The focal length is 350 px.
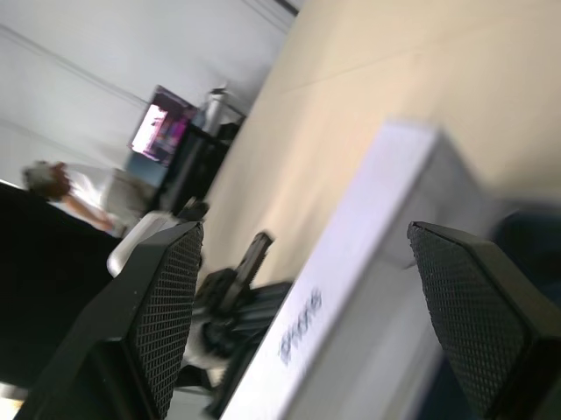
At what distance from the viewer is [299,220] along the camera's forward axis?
1.146 feet

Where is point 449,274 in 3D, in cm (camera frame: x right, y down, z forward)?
(4.1, 1.5, 8.1)

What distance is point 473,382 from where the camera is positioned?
7.0 centimetres

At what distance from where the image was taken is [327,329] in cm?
11.4

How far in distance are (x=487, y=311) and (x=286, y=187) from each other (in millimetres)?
348

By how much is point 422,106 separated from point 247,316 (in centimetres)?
19.5

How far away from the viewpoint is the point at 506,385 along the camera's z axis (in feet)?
0.20

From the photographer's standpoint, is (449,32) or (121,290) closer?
(121,290)

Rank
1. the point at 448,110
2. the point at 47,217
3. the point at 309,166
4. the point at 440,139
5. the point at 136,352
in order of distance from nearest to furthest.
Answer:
the point at 136,352
the point at 440,139
the point at 448,110
the point at 309,166
the point at 47,217

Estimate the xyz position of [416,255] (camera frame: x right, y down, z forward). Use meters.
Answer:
(0.041, 0.013, 0.100)

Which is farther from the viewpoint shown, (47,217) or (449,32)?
(47,217)

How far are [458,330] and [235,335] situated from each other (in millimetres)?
183

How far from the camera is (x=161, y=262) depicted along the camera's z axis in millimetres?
72

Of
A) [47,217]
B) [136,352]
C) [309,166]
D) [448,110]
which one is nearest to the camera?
[136,352]

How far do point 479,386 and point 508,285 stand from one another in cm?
2.1

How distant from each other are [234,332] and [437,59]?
0.811 ft

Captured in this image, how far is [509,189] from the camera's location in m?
0.17

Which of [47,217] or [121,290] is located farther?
[47,217]

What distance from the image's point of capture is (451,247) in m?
0.08

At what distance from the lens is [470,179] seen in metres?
0.14

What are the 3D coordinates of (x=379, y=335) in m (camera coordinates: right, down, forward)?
(0.038, 0.047, 0.127)

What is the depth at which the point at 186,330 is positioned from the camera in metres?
0.09
